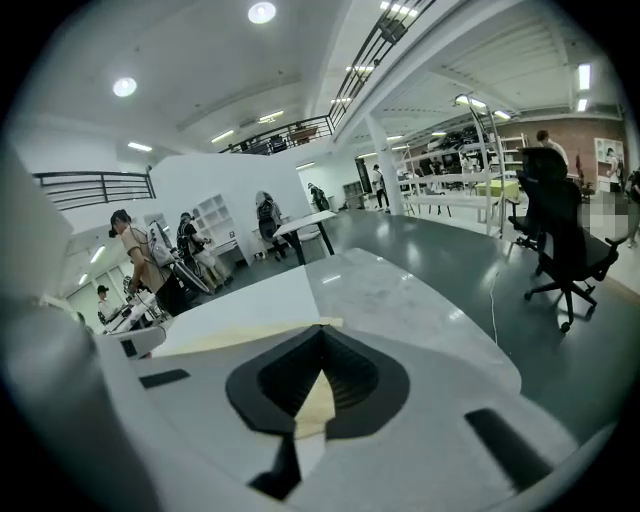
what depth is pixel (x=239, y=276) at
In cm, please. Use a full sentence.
Along the camera's viewing axis, pixel (x=239, y=276) is 300.7 centimeters out.
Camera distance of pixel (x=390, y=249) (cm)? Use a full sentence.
The camera sees pixel (x=390, y=249) at a depth of 206.0 centimeters.
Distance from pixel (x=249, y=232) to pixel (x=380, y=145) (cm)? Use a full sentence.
Taking depth into account, pixel (x=380, y=145) and pixel (x=249, y=232) are 365.7 centimeters apart.
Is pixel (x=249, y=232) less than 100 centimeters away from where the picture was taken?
No
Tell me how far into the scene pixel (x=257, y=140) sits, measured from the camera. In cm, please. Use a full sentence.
The estimated depth of pixel (x=257, y=140) from the camera is 453.5 centimeters.
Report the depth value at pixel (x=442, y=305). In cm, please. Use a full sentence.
The distance between the lens and pixel (x=442, y=305) is 24.7 centimeters.
